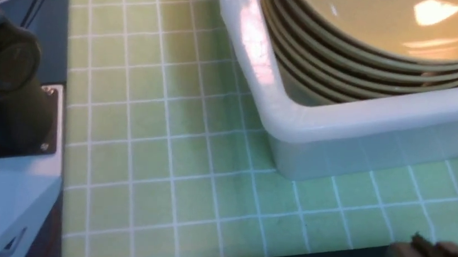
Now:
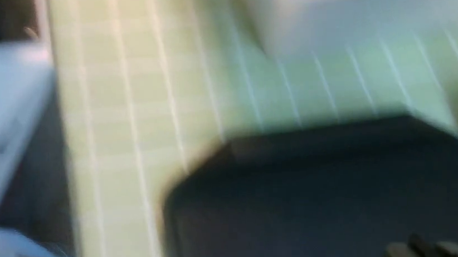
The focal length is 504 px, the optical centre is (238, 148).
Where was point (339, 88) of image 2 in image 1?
[355, 210]
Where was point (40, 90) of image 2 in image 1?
[47, 198]
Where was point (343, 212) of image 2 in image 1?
out of view
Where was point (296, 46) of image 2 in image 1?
[308, 166]
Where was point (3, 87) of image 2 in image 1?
[11, 194]
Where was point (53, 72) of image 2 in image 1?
[62, 180]
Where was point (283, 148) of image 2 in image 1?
out of view
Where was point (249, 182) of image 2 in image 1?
out of view
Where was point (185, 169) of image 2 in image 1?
out of view
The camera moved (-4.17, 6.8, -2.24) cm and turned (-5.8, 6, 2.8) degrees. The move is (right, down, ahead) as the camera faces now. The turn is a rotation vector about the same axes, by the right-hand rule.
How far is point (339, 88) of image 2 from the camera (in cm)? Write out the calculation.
Same point in image 1: (355, 210)
Lens distortion: small
Without the rotation = (355, 210) rotated by (5.8, -6, -2.8) degrees = (301, 154)
Parallax in y = 154 - 88 = 66 px
Pixels from centre = 154 - 148 = 6 px
Depth = (focal length * move down - pixels from centre * move ahead) / parallax = (504 * 6.8 - 6 * (-2.24)) / 66 = (3427.2 - (-13.44)) / 66 = 3440.64 / 66 = 52.1 cm
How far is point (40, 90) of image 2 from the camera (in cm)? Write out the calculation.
Same point in image 1: (47, 198)
Lens distortion: small
Without the rotation = (47, 198) rotated by (5.8, -6, -2.8) degrees = (-13, 159)
Parallax in y = 159 - 90 = 69 px
Pixels from centre = 159 - 148 = 11 px
Depth = (focal length * move down - pixels from centre * move ahead) / parallax = (504 * 6.8 - 11 * (-2.24)) / 69 = (3427.2 - (-24.64)) / 69 = 3451.84 / 69 = 50.0 cm
